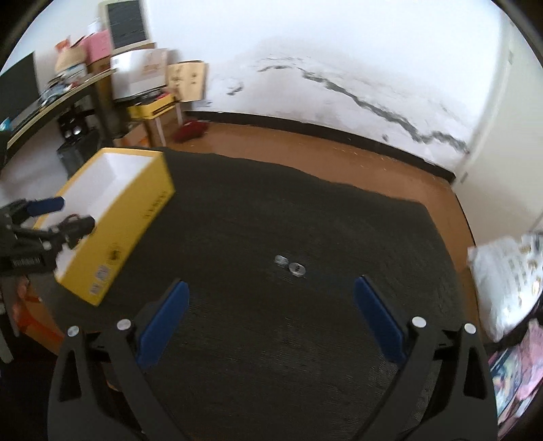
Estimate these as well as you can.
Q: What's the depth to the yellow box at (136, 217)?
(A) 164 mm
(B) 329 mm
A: (B) 329 mm
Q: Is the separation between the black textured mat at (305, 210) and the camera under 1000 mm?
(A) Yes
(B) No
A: (A) Yes
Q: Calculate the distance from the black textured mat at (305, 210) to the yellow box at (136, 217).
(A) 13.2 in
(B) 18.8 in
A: (A) 13.2 in
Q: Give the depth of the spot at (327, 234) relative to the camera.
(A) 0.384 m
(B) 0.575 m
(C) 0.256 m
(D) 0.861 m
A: (A) 0.384 m
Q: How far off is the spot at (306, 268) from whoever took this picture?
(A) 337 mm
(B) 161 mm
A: (A) 337 mm
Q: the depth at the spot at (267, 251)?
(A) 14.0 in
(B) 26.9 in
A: (A) 14.0 in
